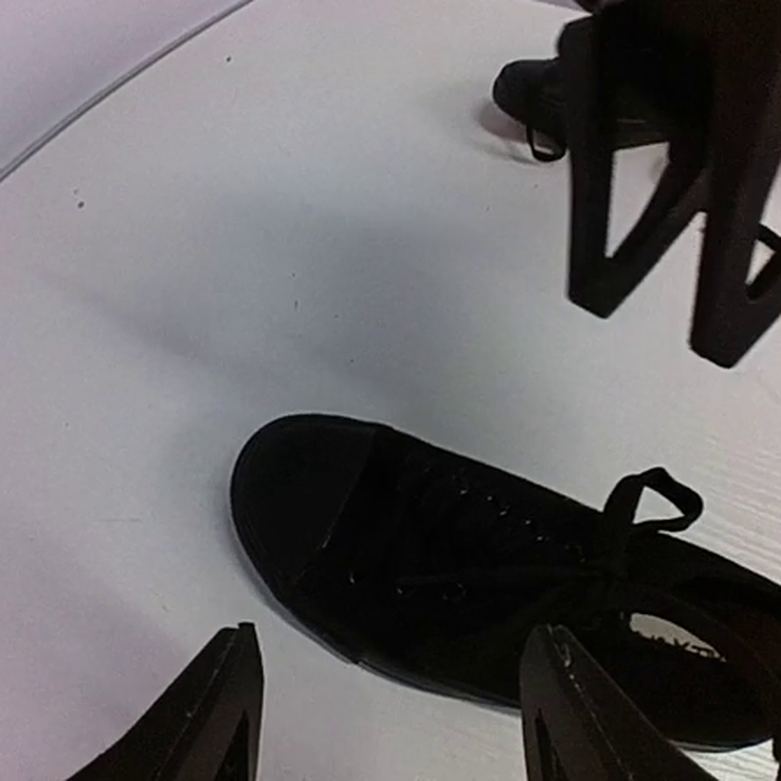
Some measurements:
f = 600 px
> How far are the gripper fingertips from the shoe at (x=411, y=553) in cm? Answer in JSON.
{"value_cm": 10.7}
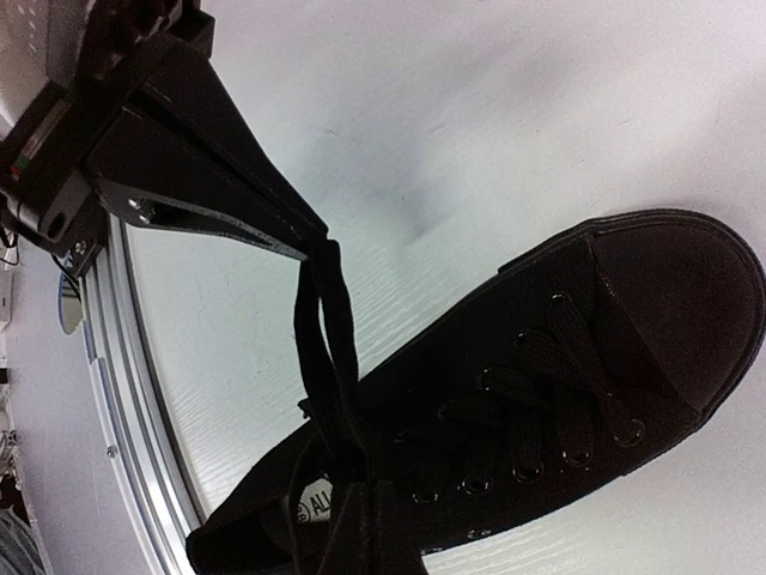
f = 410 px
> How far are the gripper fingertips from the shoe in cm? Answer in JSON.
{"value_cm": 7.7}
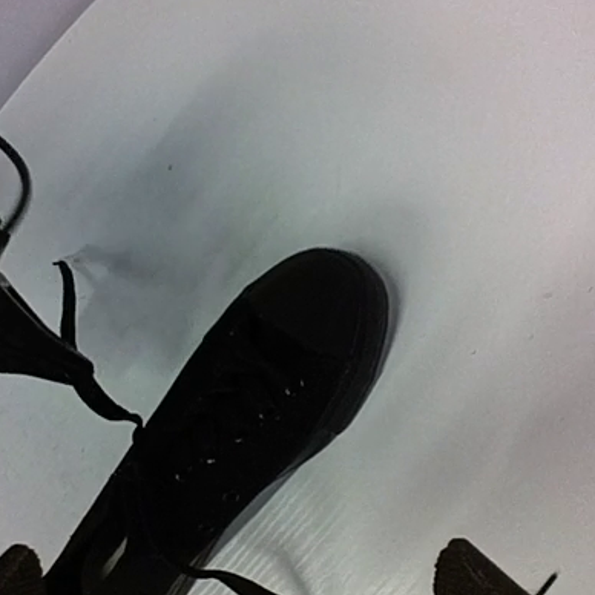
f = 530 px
> How far are the gripper fingertips from the shoe at (x=279, y=374) in cm? Answer in JSON.
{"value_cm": 14.9}
